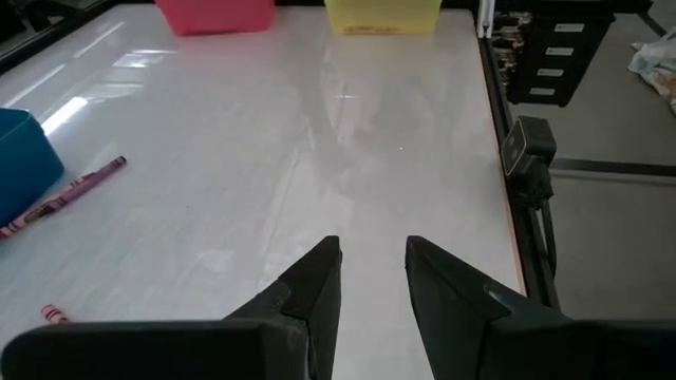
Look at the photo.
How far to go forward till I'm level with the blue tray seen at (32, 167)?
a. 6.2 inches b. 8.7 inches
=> b
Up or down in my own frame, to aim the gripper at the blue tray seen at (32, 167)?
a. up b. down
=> b
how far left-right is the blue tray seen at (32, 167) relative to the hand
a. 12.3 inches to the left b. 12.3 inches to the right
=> a
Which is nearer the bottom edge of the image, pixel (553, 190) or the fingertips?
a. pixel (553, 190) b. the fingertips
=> b
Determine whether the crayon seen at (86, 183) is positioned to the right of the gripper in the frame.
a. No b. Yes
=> a
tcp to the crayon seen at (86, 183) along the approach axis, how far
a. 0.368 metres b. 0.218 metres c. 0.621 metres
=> b
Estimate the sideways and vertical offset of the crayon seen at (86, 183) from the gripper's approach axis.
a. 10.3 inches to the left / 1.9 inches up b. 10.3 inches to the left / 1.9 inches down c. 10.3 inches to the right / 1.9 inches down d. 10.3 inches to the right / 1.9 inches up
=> b
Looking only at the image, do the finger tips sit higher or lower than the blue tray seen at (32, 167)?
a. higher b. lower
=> b
